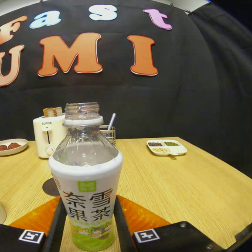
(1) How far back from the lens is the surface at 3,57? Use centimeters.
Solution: around 55.5 centimeters
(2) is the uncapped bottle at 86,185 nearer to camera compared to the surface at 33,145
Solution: yes
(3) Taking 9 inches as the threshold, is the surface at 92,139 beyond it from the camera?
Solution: no
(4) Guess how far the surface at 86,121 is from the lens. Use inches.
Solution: around 3.6 inches
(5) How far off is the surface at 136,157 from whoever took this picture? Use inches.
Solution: around 19.2 inches
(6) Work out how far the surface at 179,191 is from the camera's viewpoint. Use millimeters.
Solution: around 304 millimeters
